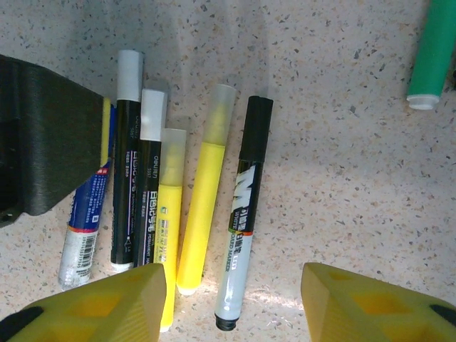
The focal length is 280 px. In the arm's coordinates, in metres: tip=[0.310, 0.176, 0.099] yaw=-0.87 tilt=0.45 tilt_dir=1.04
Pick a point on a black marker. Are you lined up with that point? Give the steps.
Black marker: at (243, 228)
Going straight down, the gripper lands at: (252, 227)
Offset right in the image ~ -0.005 m
Offset up in the image ~ 0.000 m
Image right, in the arm's axes = (cos(yaw), sin(yaw)) = (cos(-0.87), sin(-0.87)) = (0.645, -0.764)
Image up, in the arm's axes = (-sin(yaw), cos(yaw)) = (0.764, 0.645)
Move = offset right * image right + offset up * image up = -0.005 * (0.645, -0.764) + 0.000 * (0.764, 0.645) = (-0.003, 0.004) m
Goal = tip + move = (0.310, 0.176) + (-0.003, 0.004) = (0.307, 0.180) m
Distance to move = sqrt((-0.003)**2 + 0.004**2) = 0.005 m
Lined up (within 0.02 m)? 0.005 < 0.02, so yes
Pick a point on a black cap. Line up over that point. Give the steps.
Black cap: at (256, 129)
Going straight down, the gripper lands at: (252, 227)
Offset right in the image ~ 0.004 m
Offset up in the image ~ 0.058 m
Image right, in the arm's axes = (cos(yaw), sin(yaw)) = (cos(-0.87), sin(-0.87)) = (0.645, -0.764)
Image up, in the arm's axes = (-sin(yaw), cos(yaw)) = (0.764, 0.645)
Move = offset right * image right + offset up * image up = 0.004 * (0.645, -0.764) + 0.058 * (0.764, 0.645) = (0.047, 0.034) m
Goal = tip + move = (0.310, 0.176) + (0.047, 0.034) = (0.357, 0.210) m
Distance to move = sqrt(0.047**2 + 0.034**2) = 0.058 m
Lined up before moving (within 0.02 m)? 0.058 >= 0.02, so no
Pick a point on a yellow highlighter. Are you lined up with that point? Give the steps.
Yellow highlighter: at (203, 206)
Going straight down, the gripper lands at: (252, 227)
Offset right in the image ~ -0.030 m
Offset up in the image ~ 0.012 m
Image right, in the arm's axes = (cos(yaw), sin(yaw)) = (cos(-0.87), sin(-0.87)) = (0.645, -0.764)
Image up, in the arm's axes = (-sin(yaw), cos(yaw)) = (0.764, 0.645)
Move = offset right * image right + offset up * image up = -0.030 * (0.645, -0.764) + 0.012 * (0.764, 0.645) = (-0.010, 0.031) m
Goal = tip + move = (0.310, 0.176) + (-0.010, 0.031) = (0.300, 0.207) m
Distance to move = sqrt((-0.010)**2 + 0.031**2) = 0.033 m
Lined up (within 0.02 m)? 0.033 >= 0.02, so no
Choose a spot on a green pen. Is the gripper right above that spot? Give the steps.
Green pen: at (433, 53)
Going straight down, the gripper lands at: (252, 227)
Offset right in the image ~ 0.096 m
Offset up in the image ~ 0.095 m
Image right, in the arm's axes = (cos(yaw), sin(yaw)) = (cos(-0.87), sin(-0.87)) = (0.645, -0.764)
Image up, in the arm's axes = (-sin(yaw), cos(yaw)) = (0.764, 0.645)
Move = offset right * image right + offset up * image up = 0.096 * (0.645, -0.764) + 0.095 * (0.764, 0.645) = (0.135, -0.012) m
Goal = tip + move = (0.310, 0.176) + (0.135, -0.012) = (0.445, 0.164) m
Distance to move = sqrt(0.135**2 + (-0.012)**2) = 0.136 m
Lined up (within 0.02 m)? 0.136 >= 0.02, so no
